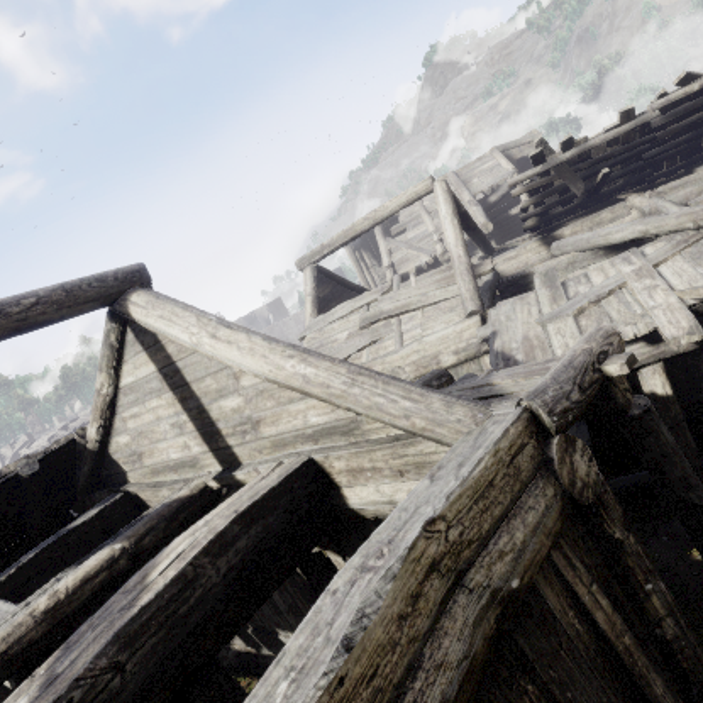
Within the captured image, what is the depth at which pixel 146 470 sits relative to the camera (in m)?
8.20

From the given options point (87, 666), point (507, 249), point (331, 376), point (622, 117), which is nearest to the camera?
point (87, 666)

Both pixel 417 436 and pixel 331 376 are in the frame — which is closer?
pixel 417 436

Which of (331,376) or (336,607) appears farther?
(331,376)

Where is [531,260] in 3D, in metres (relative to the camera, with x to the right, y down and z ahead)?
(5.68, -2.92, 16.91)

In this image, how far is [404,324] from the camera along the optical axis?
42.1ft

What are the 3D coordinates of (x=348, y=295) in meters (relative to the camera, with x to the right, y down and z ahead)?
(-0.11, -1.96, 18.57)

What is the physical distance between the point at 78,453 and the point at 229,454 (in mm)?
3640

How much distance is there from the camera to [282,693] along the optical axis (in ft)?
8.03

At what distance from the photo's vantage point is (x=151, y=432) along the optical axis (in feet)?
25.2

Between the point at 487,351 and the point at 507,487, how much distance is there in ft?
26.9

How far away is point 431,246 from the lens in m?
24.5

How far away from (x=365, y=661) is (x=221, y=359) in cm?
381

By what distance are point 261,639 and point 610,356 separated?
22.5 feet

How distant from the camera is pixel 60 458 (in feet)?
28.5

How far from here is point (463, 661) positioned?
2862 millimetres

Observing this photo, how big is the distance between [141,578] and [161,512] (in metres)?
2.03

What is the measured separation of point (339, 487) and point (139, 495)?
14.0 feet

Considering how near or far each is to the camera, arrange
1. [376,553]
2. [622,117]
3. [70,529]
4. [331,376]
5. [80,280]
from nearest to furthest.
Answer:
[376,553]
[331,376]
[80,280]
[70,529]
[622,117]

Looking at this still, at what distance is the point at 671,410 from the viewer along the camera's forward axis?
345 inches

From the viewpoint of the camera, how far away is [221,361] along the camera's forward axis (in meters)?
5.88

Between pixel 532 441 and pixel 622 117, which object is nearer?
pixel 532 441

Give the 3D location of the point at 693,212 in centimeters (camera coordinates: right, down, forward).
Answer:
(618, -252, 957)
